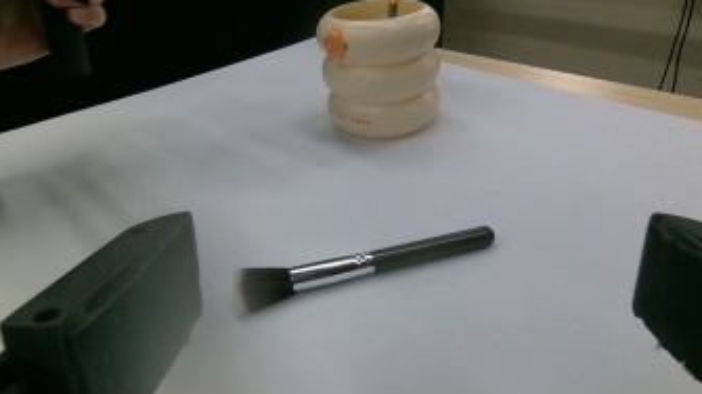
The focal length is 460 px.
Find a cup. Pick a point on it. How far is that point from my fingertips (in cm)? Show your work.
Where the fingertips would meet: at (410, 233), depth ≈ 11.2 cm
Cup: at (382, 57), depth ≈ 34.8 cm
Forward = object depth - fingertip depth = 34.8 - 11.2 = 23.6 cm
Right of the fingertips ≈ -0.2 cm
Down from the fingertips ≈ -11.7 cm
Total distance = √(forward² + right² + down²) = √(23.6² + (-0.2)² + (-11.7)²) = 26.3 cm
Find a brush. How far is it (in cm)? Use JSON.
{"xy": [269, 283], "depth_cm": 24.1}
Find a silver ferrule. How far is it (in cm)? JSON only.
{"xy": [315, 275], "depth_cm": 24.8}
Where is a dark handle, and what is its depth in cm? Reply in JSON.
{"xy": [426, 250], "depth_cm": 25.7}
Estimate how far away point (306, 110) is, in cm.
46.5
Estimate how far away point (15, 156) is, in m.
0.434
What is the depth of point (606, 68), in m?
1.407
